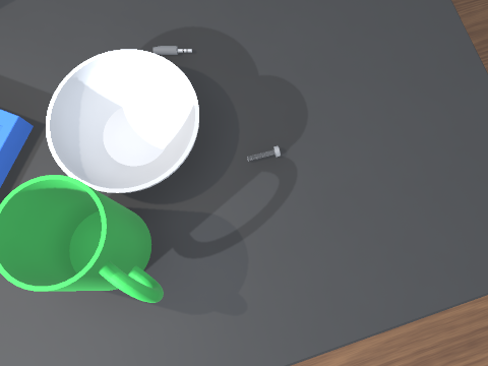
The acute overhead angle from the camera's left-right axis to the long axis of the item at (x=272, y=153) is 14°.
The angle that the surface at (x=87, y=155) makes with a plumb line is 46°.
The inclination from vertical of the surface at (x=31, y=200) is 0°.
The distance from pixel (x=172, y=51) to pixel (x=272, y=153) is 138mm.
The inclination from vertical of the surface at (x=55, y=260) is 0°.
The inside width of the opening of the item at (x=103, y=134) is 120mm.
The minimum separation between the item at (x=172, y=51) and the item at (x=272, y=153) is 117mm.
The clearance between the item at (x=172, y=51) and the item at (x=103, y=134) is 32mm.
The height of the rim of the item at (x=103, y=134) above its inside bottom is 39mm.
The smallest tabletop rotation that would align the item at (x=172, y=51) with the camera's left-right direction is 1°.
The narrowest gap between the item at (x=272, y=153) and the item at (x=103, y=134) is 50mm.
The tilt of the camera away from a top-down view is 14°.
